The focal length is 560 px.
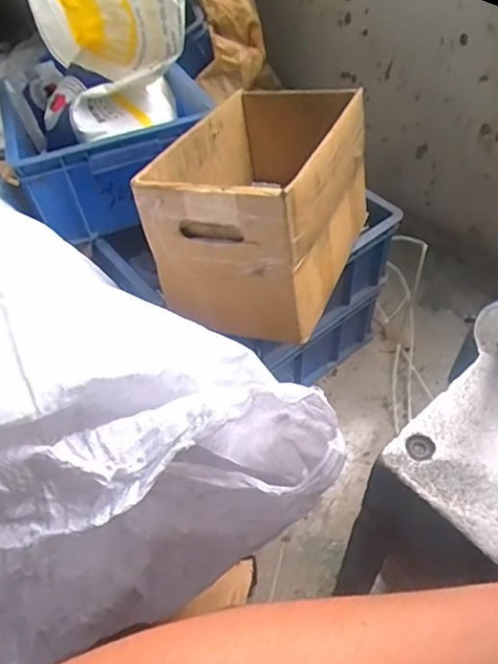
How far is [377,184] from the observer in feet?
4.20

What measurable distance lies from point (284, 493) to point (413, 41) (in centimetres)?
98.2

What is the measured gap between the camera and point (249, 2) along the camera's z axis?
1.08 metres

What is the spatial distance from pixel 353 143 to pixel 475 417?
1.327 feet

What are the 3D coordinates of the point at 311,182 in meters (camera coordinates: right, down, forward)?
(0.065, -0.158, 0.579)

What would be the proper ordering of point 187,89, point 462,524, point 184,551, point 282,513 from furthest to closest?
point 187,89, point 184,551, point 282,513, point 462,524

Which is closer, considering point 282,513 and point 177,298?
point 282,513

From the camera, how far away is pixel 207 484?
466 millimetres

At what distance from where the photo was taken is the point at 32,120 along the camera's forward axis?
39.57 inches

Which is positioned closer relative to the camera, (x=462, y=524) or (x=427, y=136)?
(x=462, y=524)

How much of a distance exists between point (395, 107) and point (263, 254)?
0.75m

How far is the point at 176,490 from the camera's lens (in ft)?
1.65

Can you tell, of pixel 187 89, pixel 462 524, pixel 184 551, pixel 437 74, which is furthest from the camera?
pixel 437 74

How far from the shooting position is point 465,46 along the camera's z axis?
38.45 inches

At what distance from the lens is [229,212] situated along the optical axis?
0.58 meters

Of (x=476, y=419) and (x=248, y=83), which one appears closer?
(x=476, y=419)

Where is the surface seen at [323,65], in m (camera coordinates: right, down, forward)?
(0.170, -0.607, 1.242)

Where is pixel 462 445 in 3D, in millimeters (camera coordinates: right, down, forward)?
(166, 88, 432)

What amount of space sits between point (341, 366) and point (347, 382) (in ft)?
0.10

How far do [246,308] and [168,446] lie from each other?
284mm

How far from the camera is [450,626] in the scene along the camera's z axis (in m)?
0.27

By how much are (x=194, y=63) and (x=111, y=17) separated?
0.28 metres

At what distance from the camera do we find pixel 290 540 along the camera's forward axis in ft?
2.71
